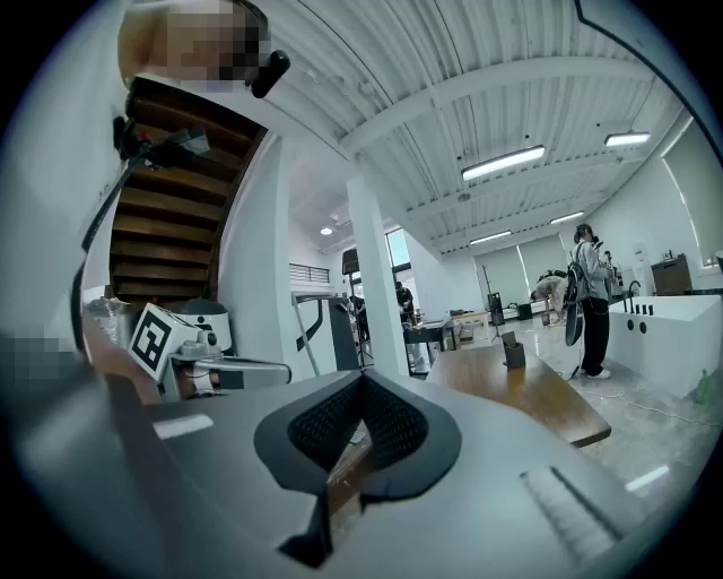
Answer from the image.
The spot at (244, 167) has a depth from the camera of 118.3 centimetres.
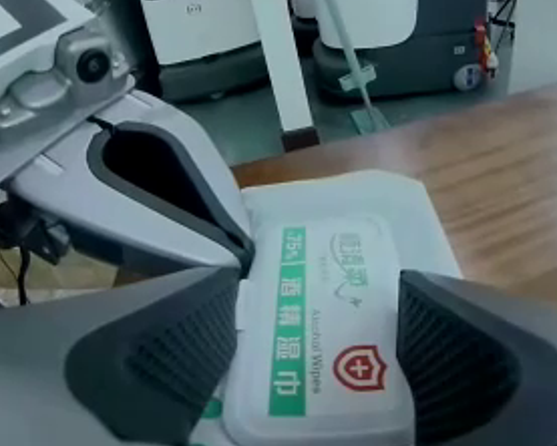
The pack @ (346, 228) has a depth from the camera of 14.8 centimetres.
